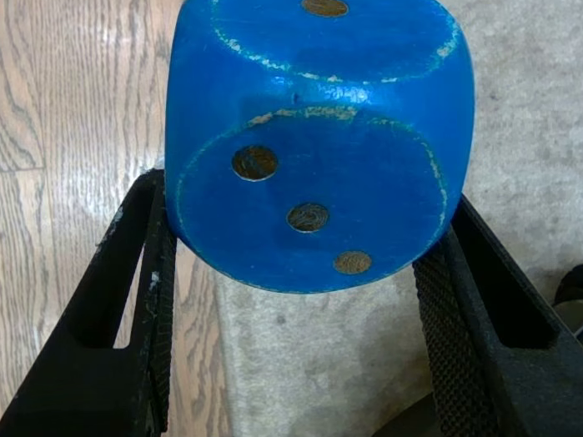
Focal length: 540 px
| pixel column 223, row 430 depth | 0.578 m |
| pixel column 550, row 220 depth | 0.586 m |
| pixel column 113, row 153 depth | 0.551 m |
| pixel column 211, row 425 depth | 0.580 m |
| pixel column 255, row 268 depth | 0.113 m |
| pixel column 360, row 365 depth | 0.575 m |
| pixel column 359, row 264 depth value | 0.112 m |
